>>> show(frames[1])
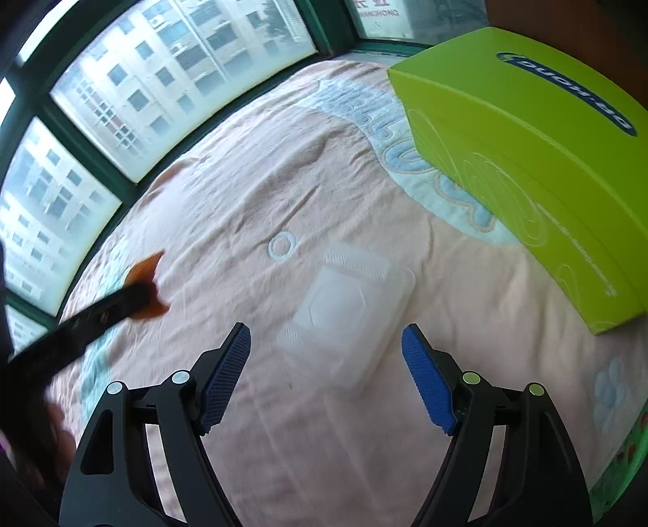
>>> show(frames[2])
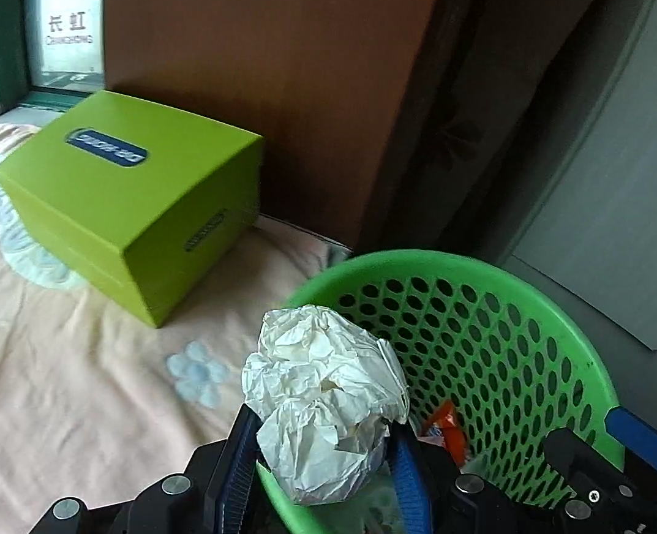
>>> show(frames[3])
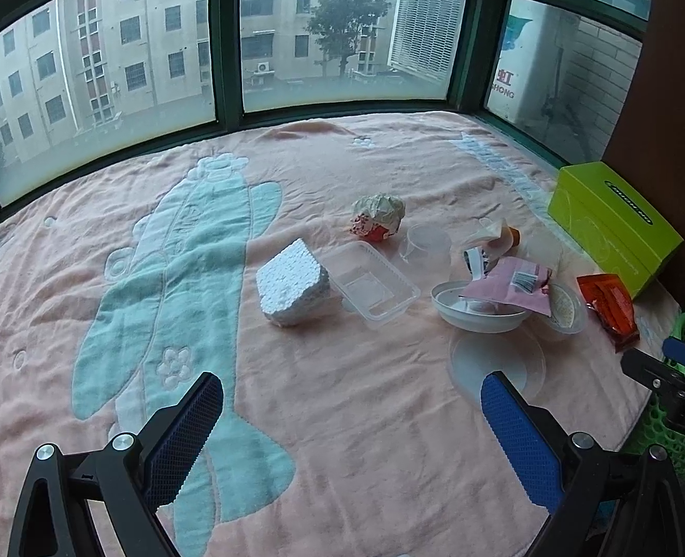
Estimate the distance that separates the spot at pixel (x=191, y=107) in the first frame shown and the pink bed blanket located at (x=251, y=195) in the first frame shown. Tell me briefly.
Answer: Around 402 mm, point to point.
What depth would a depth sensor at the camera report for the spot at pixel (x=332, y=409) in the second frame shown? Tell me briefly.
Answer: Around 89 mm.
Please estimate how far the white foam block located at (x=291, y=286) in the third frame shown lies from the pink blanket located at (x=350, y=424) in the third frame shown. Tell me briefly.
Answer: It's about 121 mm.
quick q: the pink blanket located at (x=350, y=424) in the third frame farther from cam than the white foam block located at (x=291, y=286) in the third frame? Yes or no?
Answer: no
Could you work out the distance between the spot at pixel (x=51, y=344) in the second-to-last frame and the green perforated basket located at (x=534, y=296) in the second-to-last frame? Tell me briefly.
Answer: Best guess: 390 mm.
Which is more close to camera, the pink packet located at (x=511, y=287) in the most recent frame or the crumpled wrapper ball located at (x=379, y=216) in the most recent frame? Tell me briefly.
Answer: Pretty sure it's the pink packet.
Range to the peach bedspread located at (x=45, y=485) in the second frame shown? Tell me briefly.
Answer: 153 mm or so.
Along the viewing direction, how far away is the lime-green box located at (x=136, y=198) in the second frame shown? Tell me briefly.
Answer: 211 mm or so.
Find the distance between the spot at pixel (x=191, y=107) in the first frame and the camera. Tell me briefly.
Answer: Estimated at 422 mm.
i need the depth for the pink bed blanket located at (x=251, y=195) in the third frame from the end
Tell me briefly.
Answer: Roughly 242 mm.
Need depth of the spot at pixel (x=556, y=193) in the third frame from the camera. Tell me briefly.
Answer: The spot at pixel (x=556, y=193) in the third frame sits about 403 mm away.
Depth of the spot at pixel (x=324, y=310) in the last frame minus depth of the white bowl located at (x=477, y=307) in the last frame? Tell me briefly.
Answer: 47 mm farther.
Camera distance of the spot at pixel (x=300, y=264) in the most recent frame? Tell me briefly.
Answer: 272 mm from the camera.
